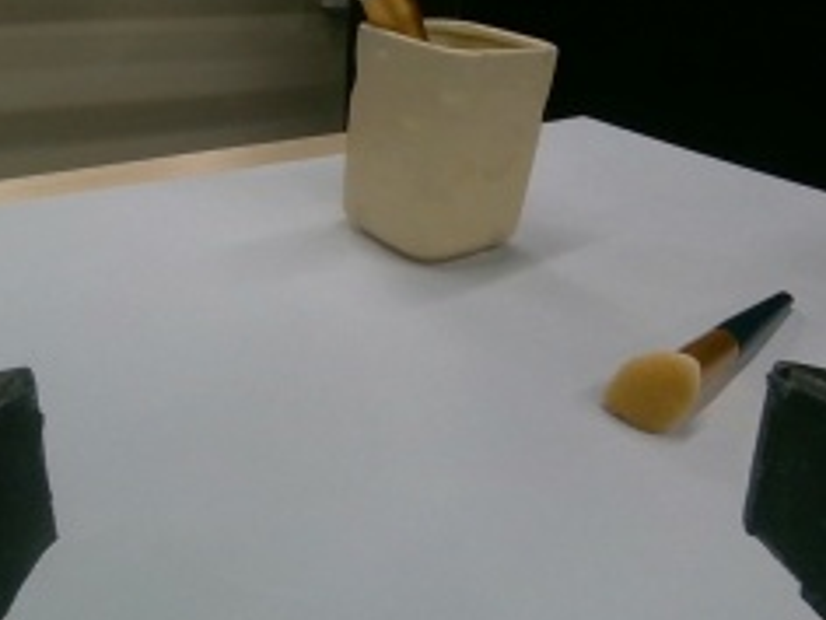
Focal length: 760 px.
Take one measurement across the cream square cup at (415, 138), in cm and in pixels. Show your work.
True size ≈ 9.6 cm
Endpoints: (347, 131), (532, 151)
Apparent size = sqrt((532 - 347)^2 + (151 - 131)^2) = 186 px
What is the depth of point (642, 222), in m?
0.488
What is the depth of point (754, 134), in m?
0.847
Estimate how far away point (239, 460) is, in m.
0.254
